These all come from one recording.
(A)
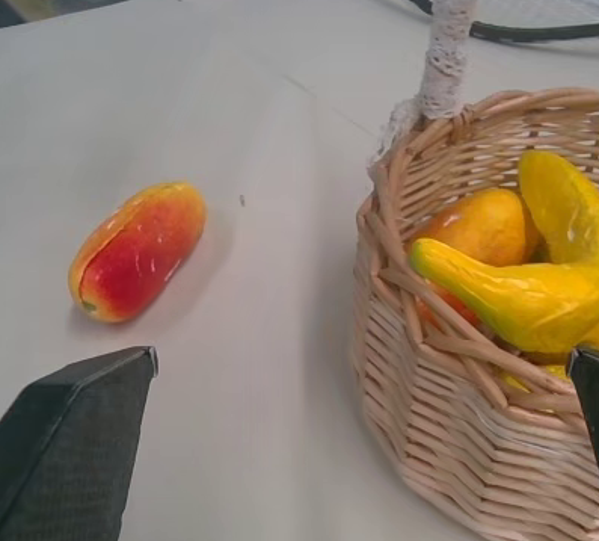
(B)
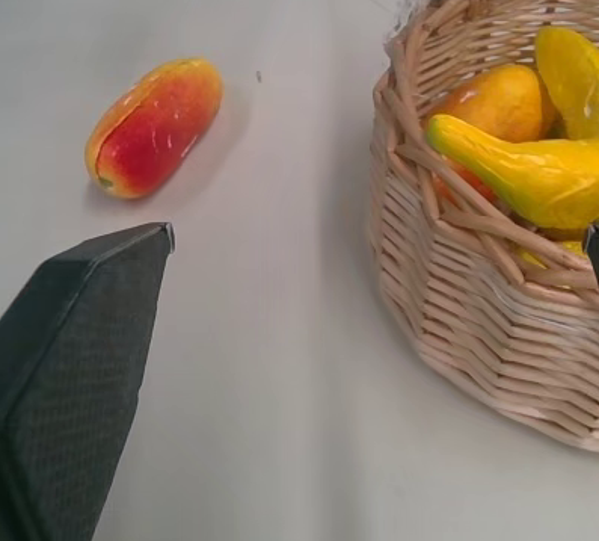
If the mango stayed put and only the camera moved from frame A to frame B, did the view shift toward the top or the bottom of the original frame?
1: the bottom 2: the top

1: the bottom

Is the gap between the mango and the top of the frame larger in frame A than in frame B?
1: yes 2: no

1: yes

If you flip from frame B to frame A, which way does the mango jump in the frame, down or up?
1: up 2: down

2: down

